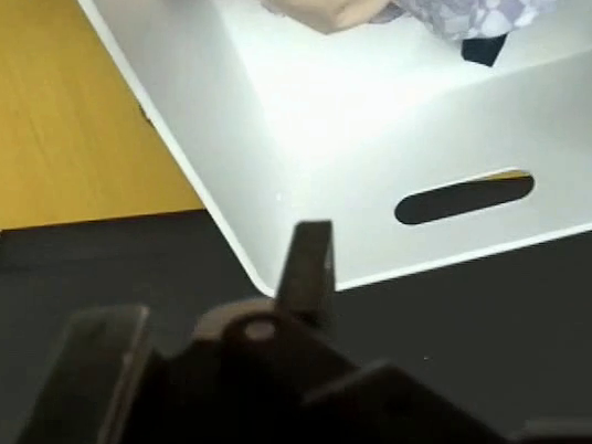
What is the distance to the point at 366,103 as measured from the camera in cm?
62.5

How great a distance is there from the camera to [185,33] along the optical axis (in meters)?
0.50

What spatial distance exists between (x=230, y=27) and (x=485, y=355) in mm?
311

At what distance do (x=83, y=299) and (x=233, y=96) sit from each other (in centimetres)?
24.6

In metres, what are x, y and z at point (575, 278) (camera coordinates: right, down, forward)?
(0.227, 0.047, 0.638)

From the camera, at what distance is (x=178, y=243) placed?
730mm

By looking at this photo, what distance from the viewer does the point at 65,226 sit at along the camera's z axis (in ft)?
2.46

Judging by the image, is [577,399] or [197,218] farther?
[197,218]

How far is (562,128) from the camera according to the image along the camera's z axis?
0.56 meters

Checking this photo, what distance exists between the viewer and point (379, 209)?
23.19 inches

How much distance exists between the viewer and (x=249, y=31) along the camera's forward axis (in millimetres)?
583

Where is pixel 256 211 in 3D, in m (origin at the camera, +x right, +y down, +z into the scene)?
(-0.026, -0.008, 0.567)

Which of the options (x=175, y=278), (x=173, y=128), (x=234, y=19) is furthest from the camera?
(x=175, y=278)

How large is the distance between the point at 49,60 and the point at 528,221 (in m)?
0.36

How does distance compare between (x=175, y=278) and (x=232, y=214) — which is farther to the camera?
(x=175, y=278)

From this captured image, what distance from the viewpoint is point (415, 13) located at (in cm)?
42.1

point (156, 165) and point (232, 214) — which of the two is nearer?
point (232, 214)

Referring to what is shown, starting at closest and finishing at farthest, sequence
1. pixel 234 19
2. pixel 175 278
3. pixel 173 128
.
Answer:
pixel 173 128
pixel 234 19
pixel 175 278

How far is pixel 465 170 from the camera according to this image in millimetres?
576

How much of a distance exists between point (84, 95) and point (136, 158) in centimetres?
7.1

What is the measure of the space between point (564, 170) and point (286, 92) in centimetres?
21.9

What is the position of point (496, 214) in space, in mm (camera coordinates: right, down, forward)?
(138, -5, 546)

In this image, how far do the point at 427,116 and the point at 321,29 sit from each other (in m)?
0.22
